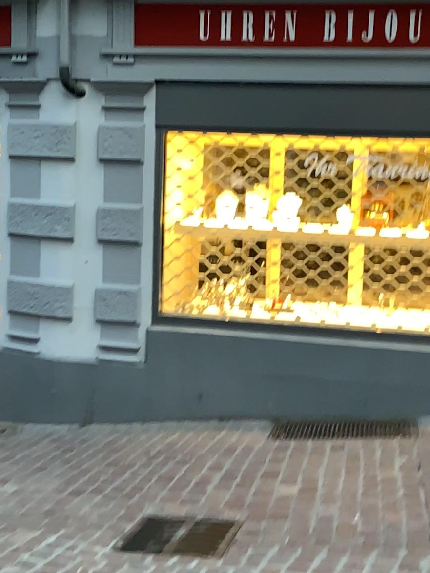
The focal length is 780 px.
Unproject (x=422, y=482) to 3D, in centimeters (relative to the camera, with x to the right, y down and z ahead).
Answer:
(101, 95, 382)

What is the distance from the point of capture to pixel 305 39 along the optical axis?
4727 millimetres

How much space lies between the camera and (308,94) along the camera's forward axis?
189 inches

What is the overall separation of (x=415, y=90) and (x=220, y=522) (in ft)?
9.07

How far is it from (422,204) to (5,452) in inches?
115

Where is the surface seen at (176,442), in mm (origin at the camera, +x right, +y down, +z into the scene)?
(-226, 936, 4821)

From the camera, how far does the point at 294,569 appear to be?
3142 mm

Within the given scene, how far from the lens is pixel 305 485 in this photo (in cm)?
397

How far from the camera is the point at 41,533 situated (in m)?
3.67

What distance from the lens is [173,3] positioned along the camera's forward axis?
4.86 meters

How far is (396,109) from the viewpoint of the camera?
4.71 m

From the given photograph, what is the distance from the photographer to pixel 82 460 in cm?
456

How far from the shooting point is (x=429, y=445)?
4.22 m

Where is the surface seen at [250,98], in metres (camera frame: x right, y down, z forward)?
(0.22, -1.20, 4.89)
